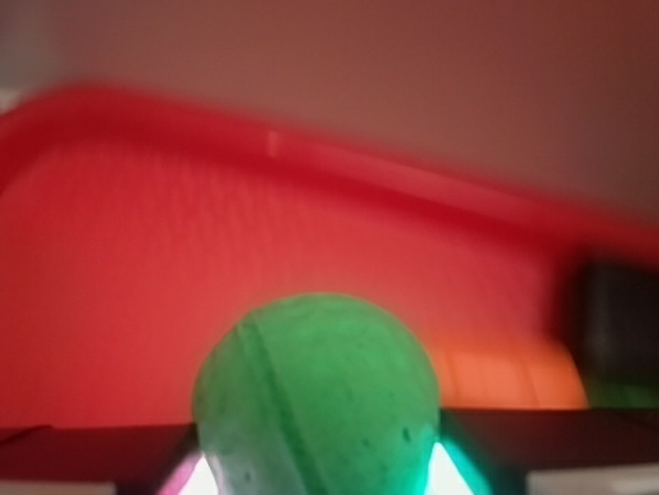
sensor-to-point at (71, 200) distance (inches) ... 7.3
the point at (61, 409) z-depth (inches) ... 6.2
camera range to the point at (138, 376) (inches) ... 6.5
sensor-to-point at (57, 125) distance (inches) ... 7.4
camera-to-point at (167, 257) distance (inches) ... 7.1
